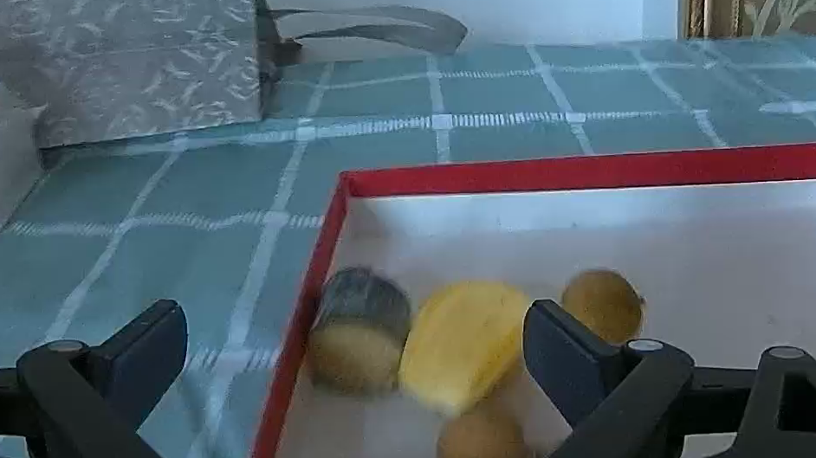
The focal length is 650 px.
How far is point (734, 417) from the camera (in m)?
0.08
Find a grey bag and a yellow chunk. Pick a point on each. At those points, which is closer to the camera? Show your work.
Grey bag: at (125, 48), depth: about 43.9 cm
Yellow chunk: at (466, 330), depth: about 20.1 cm
Comparison: 20.1 < 43.9
Answer: yellow chunk
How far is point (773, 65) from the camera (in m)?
0.49
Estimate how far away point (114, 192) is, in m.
0.39
